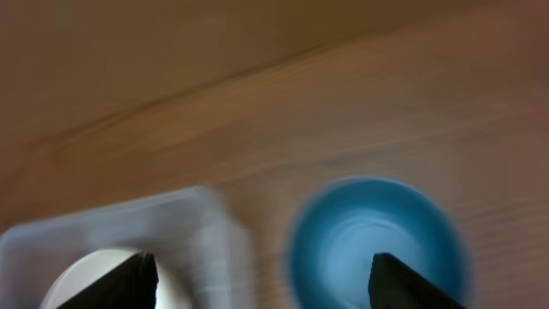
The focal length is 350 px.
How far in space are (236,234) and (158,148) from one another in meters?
0.186

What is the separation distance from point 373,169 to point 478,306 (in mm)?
171

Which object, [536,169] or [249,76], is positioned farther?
[249,76]

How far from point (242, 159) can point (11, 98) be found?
42.7cm

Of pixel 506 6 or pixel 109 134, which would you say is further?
pixel 109 134

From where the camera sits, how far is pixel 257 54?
0.506m

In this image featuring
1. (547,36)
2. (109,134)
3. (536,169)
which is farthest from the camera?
(109,134)

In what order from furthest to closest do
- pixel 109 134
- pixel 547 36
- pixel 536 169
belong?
pixel 109 134 > pixel 547 36 > pixel 536 169

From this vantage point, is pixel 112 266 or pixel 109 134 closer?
pixel 112 266

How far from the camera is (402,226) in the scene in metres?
0.399

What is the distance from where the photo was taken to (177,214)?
1.287 feet

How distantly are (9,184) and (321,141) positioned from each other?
542 millimetres

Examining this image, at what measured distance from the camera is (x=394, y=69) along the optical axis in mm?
460

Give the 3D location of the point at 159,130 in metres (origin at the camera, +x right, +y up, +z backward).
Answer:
(-0.179, 0.037, -0.529)

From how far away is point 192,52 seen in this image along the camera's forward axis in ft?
1.692

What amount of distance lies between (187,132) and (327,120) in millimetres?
209

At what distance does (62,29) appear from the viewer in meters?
0.455

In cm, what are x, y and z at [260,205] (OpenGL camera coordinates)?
(-1.8, -6.5, -44.9)

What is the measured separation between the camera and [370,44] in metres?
0.481

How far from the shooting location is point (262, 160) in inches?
18.44

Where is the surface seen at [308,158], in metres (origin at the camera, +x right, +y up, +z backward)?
(0.044, -0.005, -0.452)

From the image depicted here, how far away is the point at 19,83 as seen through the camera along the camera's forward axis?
535 millimetres

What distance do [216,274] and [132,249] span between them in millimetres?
114
